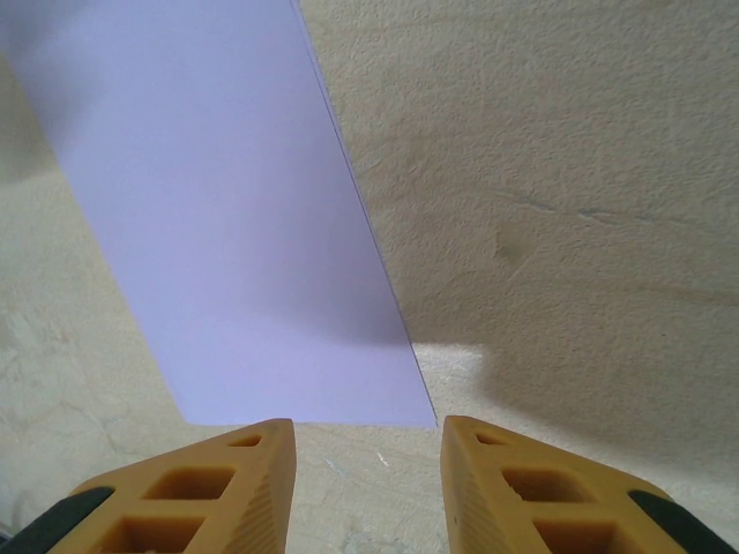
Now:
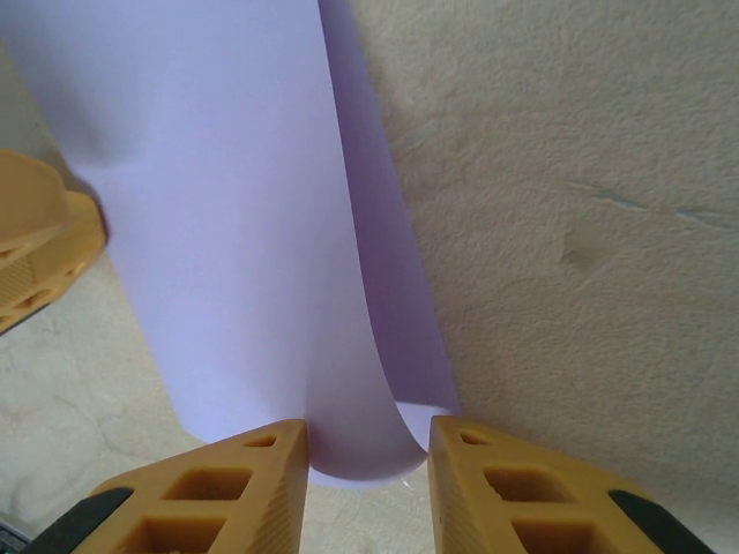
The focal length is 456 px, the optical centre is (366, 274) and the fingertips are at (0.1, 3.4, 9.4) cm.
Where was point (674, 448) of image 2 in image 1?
[596, 409]
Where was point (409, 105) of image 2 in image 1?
[367, 131]
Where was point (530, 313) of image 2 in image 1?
[474, 301]
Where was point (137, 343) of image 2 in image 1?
[141, 346]
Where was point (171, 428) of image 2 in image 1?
[172, 425]
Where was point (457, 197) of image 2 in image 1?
[410, 206]
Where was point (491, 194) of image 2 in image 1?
[436, 202]
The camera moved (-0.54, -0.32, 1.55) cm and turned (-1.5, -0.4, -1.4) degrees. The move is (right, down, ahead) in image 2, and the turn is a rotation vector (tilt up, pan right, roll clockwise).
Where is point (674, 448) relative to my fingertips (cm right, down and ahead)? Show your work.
Match in image 1: (596, 409)
Lens distortion: small
Without the rotation = (596, 409) rotated by (1.5, 0.4, 1.4) degrees = (595, 402)
Shift in x = 595 - 674 = -79 px
Pixels from centre = 595 - 366 = 229 px
Depth = (focal length * move right - pixels from centre * move ahead) / shift = (456 * (-0.54) - 229 * 1.55) / (-79) = (-246.24 - 354.95) / (-79) = -601.19 / (-79) = 7.6 cm
Right of the camera = (x - centre x) * depth / focal length = (674 - 366) * 7.6 / 456 = 5.1 cm
Down from the camera = (y - centre y) * depth / focal length = (448 - 274) * 7.6 / 456 = 2.9 cm
From the fingertips = (right, down, depth) - fingertips = (5.1, 2.9, 7.6) - (0.1, 3.4, 9.4) = (5.0, -0.5, -1.8) cm
Between the fingers? no
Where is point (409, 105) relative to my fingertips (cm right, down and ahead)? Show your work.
Match in image 1: (367, 131)
Lens distortion: small
Without the rotation = (367, 131) rotated by (1.5, 0.4, 1.4) degrees = (374, 118)
Shift in x = 374 - 409 = -35 px
Pixels from centre = 374 - 366 = 8 px
Depth = (focal length * move right - pixels from centre * move ahead) / shift = (456 * (-0.54) - 8 * 1.55) / (-35) = (-246.24 - 12.4) / (-35) = -258.64 / (-35) = 7.4 cm
Right of the camera = (x - centre x) * depth / focal length = (409 - 366) * 7.4 / 456 = 0.7 cm
Down from the camera = (y - centre y) * depth / focal length = (105 - 274) * 7.4 / 456 = -2.7 cm
From the fingertips = (right, down, depth) - fingertips = (0.7, -2.7, 7.4) - (0.1, 3.4, 9.4) = (0.6, -6.1, -2.0) cm
Between the fingers? no
